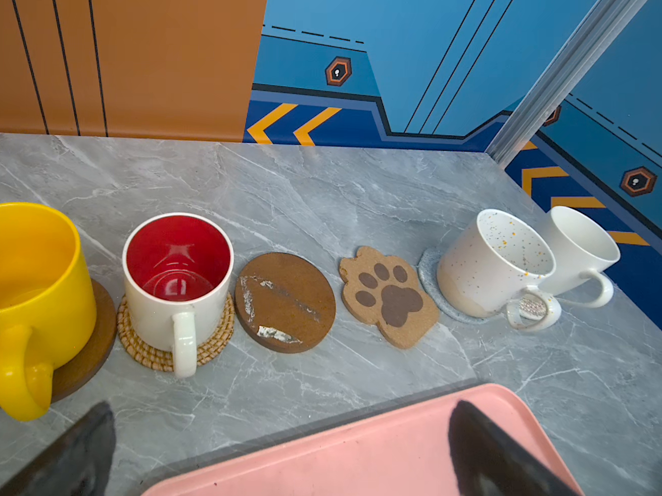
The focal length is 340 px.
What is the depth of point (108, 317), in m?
0.301
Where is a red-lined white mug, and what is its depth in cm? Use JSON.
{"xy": [179, 252], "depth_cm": 31.2}
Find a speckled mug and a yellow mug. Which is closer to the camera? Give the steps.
Speckled mug: pixel (495, 265), depth ~ 35.1 cm
Yellow mug: pixel (0, 271), depth ~ 25.0 cm
Depths: 25.0 < 35.1
Closer: yellow mug
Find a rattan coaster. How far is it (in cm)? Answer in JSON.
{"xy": [155, 359], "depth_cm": 29.2}
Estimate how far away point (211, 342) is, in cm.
31.4
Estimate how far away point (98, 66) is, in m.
0.431
